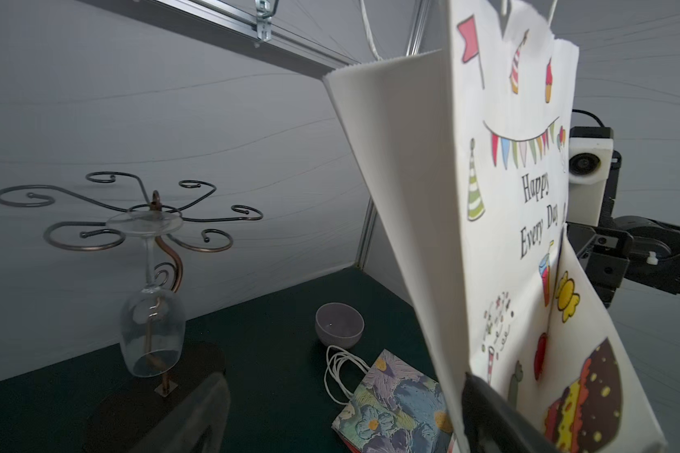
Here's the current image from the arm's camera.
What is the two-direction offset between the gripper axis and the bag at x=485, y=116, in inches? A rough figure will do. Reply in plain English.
Move 2 in to the right and 3 in up to align with the bag.

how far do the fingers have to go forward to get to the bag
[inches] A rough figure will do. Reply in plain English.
2 in more.

